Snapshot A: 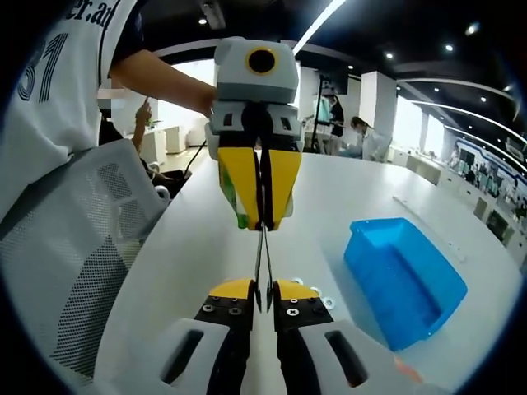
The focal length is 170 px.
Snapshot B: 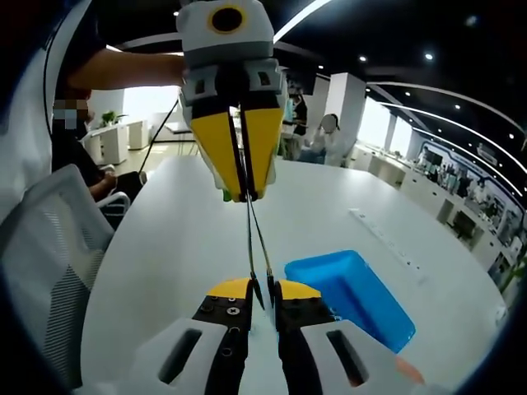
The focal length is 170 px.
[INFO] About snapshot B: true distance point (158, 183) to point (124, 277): 0.32 meters
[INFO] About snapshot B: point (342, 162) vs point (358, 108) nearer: point (342, 162)
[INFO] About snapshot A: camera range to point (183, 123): 3.45 meters
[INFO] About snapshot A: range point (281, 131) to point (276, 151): 0.03 meters
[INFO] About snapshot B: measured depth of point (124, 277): 0.17 meters
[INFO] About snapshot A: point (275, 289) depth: 0.09 meters
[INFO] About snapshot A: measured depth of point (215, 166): 0.53 meters
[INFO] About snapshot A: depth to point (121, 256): 0.18 meters
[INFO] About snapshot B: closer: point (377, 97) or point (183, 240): point (183, 240)
